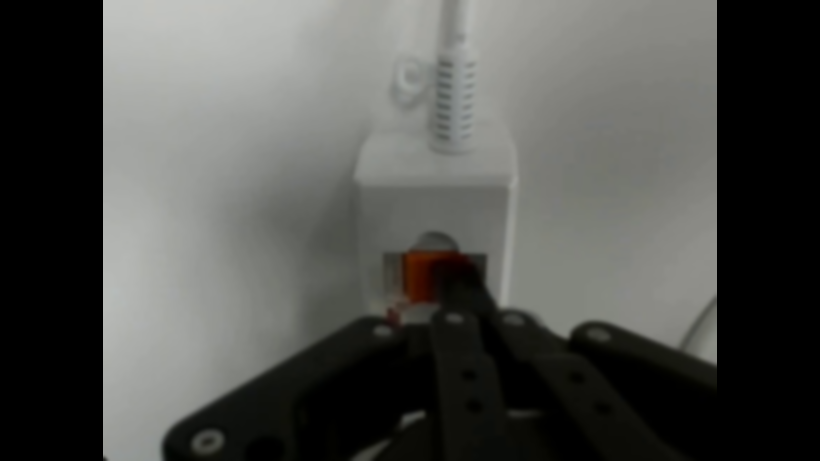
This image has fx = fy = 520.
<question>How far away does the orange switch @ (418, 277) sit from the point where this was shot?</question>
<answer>17.3 centimetres.</answer>
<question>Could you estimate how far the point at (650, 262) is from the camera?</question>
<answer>20.6 centimetres.</answer>
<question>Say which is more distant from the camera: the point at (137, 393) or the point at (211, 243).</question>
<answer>The point at (137, 393).</answer>
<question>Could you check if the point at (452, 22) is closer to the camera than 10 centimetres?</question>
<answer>No.</answer>
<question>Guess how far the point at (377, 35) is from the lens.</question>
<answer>16.7 centimetres.</answer>
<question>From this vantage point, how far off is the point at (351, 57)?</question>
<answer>17.1 centimetres.</answer>
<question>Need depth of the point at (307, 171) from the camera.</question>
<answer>19.6 centimetres.</answer>
